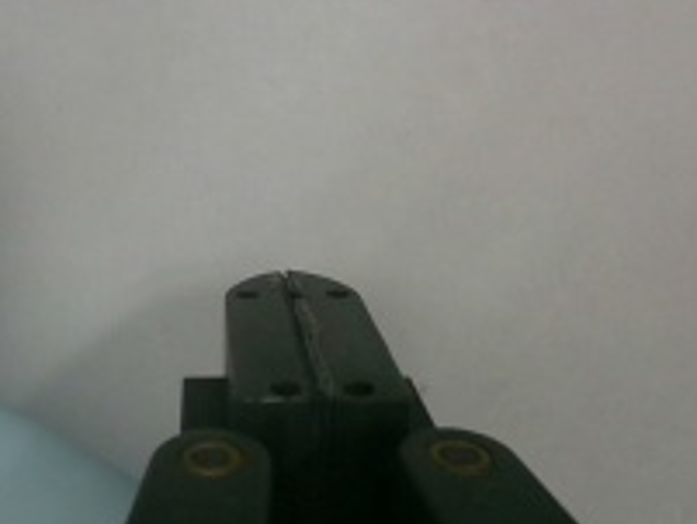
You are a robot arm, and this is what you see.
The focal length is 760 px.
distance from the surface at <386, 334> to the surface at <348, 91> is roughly 4.2 cm
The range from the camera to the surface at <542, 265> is 12.7 cm.
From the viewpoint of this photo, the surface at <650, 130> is 13.6 cm away.
